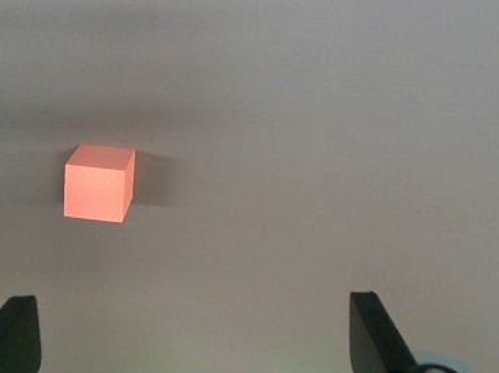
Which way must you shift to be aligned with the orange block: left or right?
left
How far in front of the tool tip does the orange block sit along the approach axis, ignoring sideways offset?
36.7 cm
